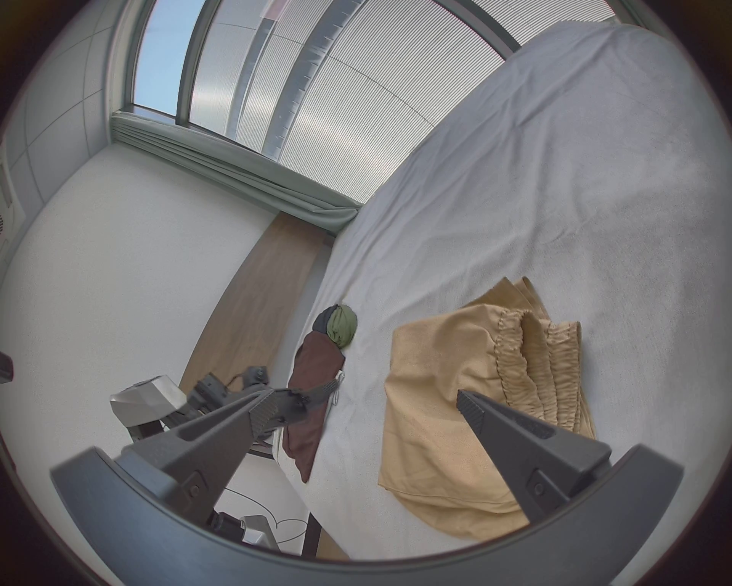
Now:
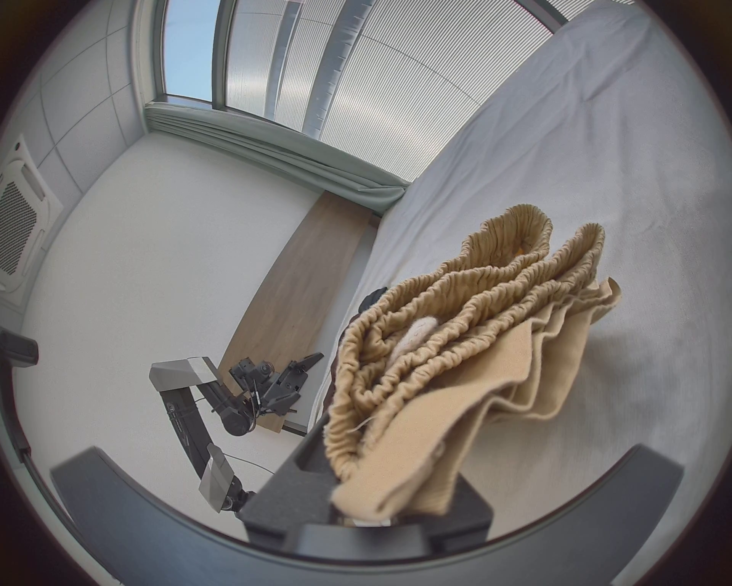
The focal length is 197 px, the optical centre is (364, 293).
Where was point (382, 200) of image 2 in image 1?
[336, 221]
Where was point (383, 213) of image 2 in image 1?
[337, 233]
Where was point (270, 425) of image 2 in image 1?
hidden
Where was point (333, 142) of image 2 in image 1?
[292, 161]
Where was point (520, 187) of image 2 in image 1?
[451, 209]
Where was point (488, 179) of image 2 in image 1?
[426, 202]
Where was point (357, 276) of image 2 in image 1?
[312, 295]
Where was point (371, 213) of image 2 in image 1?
[325, 233]
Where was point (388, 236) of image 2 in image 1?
[341, 255]
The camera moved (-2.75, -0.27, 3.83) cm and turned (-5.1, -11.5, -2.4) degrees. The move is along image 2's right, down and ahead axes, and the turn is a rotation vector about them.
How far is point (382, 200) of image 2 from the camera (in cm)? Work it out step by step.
Same point in image 1: (336, 221)
Lens distortion: small
Without the rotation = (336, 221) rotated by (5.1, 11.5, 2.4) degrees = (379, 201)
Shift in x = 379 - 382 = -3 px, too small to triangulate
Depth: about 121.5 cm
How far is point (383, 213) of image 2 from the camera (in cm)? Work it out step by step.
Same point in image 1: (337, 233)
Lens distortion: small
Without the rotation = (337, 233) rotated by (5.1, 11.5, 2.4) degrees = (379, 213)
Shift in x = 379 - 383 = -4 px, too small to triangulate
Depth: about 136.1 cm
